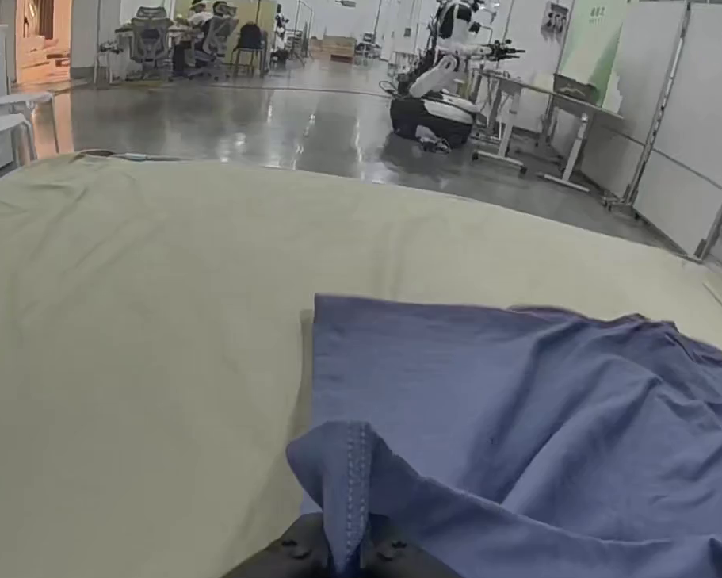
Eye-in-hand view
Q1. How far does the spot at x=487, y=140 lie from the point of view of this shot in m? A rough figure will do. Just the number.
A1. 4.13

Q2. In this picture, how far from the camera is the spot at x=38, y=59 in m? A rough figure will do. Just the number.
A2. 5.29

Q3. In this image, which is closer: the spot at x=264, y=189 or the spot at x=217, y=327?
A3. spot at x=217, y=327

Q4. Give me the depth of the spot at x=376, y=407. [m] A rough figure will do. Just the number.
A4. 0.35

Q5. Work out how far the spot at x=386, y=343 is from the camera's viewpoint. [m] A rough figure will do. Just the number.
A5. 0.42

